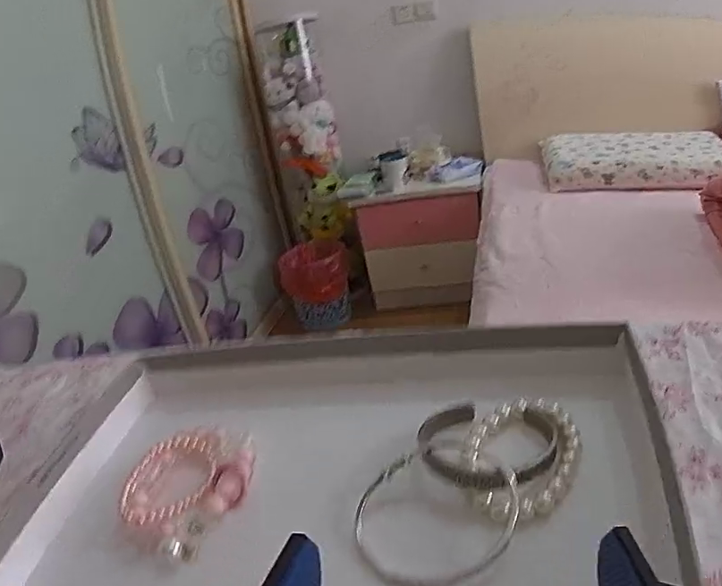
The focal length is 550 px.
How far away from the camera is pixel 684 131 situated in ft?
5.574

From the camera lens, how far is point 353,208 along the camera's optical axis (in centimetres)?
196.7

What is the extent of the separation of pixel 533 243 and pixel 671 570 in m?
1.194

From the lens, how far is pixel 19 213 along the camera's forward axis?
110.1 cm

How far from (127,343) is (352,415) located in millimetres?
1301

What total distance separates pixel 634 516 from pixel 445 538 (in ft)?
0.266

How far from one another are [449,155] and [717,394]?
1.883 metres

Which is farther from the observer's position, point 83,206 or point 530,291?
point 83,206

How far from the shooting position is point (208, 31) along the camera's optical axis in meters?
1.864

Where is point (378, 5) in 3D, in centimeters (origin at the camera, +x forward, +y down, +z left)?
(197.4, -113.9, -2.2)

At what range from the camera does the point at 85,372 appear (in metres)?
0.465

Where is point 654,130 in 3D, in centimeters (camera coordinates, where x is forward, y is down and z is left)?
(181.2, -66.2, -105.6)

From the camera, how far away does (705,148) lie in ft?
5.048

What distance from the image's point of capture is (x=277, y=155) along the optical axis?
230.9 cm

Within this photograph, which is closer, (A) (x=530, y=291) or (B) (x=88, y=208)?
(A) (x=530, y=291)

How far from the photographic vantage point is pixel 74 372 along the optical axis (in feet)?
1.560

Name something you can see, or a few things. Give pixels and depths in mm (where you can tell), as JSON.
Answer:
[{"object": "pearl bracelet", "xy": [573, 447]}, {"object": "grey cuff", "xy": [489, 446], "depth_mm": 256}, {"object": "silver bangle", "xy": [436, 536]}, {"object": "grey tray", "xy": [659, 446], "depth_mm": 197}, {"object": "bed", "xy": [641, 250], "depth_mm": 1150}]

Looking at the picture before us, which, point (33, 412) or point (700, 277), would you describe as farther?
point (700, 277)
